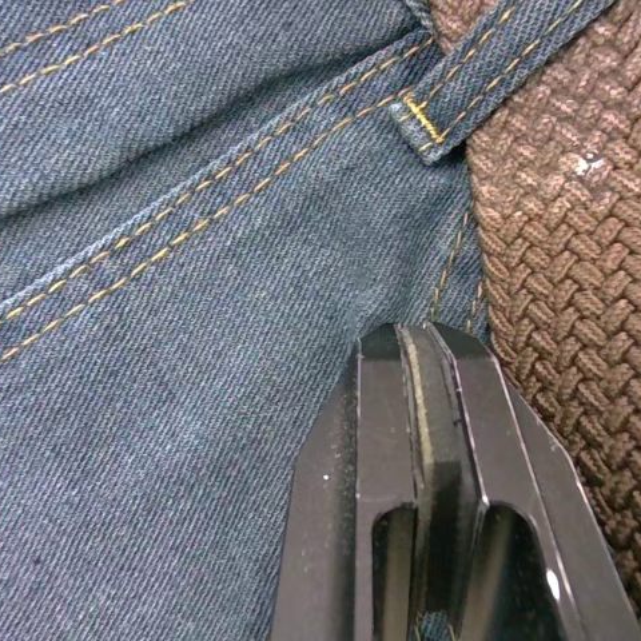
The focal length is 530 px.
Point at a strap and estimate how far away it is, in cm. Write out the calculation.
Position in the image: (601, 335)
Edge pixels: (562, 52), (637, 611)
Size in the image = √((637 - 562)² + (611 - 52)²) = 564 px
True size ≈ 8.4 cm
Depth = focal length × true size / size in the image = 530 × 8.4 / 564 = 7.9 cm
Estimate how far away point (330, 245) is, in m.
0.096
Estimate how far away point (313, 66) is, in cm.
9.3
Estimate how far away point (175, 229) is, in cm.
9.1
